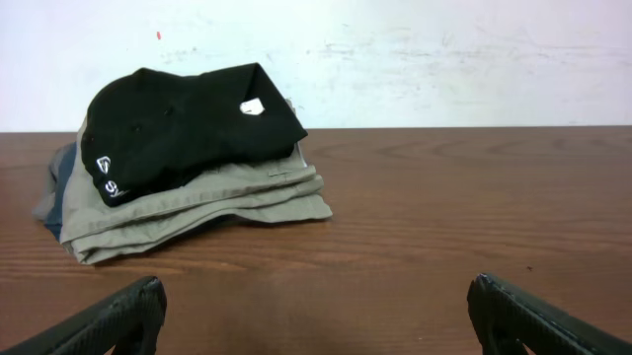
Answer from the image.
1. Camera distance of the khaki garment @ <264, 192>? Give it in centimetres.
The depth is 35.6 cm.
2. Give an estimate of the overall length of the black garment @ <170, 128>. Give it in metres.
0.227 m or so.
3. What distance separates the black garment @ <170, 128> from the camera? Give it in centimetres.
The black garment @ <170, 128> sits about 33.3 cm away.
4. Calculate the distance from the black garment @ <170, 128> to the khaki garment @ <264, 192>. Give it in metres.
About 0.118 m.
